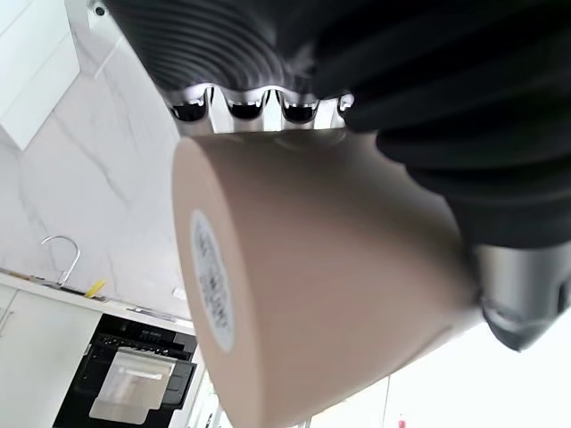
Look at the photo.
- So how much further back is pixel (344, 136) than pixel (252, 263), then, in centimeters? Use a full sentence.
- The camera's distance to pixel (344, 136) is greater than its distance to pixel (252, 263) by 2.3 cm.
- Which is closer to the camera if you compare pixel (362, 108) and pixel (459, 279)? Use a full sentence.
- Of pixel (362, 108) and pixel (459, 279), the shallower in depth is pixel (362, 108).
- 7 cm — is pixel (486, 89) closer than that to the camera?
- yes
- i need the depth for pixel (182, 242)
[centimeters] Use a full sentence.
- In camera coordinates, pixel (182, 242) has a depth of 11.7 cm.
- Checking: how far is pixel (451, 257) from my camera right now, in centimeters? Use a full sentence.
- Looking through the camera, pixel (451, 257) is about 8.6 cm away.
